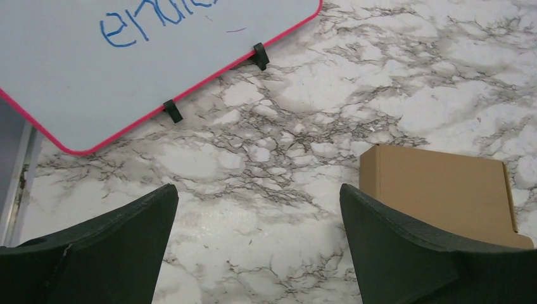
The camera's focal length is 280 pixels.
Prompt: Please say distance from gripper finger tip until the box at (x=448, y=188). [millimeters]
Response: 298

Prompt: Please say if the whiteboard at (x=103, y=57) is on the left or right of the tool.
Response: left

Prompt: find the forward offset of the whiteboard at (x=103, y=57) from the fingertips along the tool axis
[millimeters]
Response: 202

